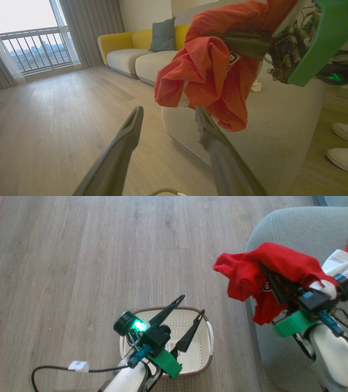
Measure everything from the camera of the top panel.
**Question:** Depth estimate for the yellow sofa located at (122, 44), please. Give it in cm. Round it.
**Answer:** It's about 273 cm away.

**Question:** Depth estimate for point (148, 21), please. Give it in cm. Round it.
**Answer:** It's about 275 cm away.

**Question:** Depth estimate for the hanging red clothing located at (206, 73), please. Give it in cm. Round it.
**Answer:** It's about 17 cm away.

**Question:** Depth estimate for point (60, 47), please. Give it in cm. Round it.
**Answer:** It's about 286 cm away.

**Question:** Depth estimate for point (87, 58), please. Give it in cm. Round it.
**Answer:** It's about 313 cm away.

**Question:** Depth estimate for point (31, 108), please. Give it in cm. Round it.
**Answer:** It's about 143 cm away.

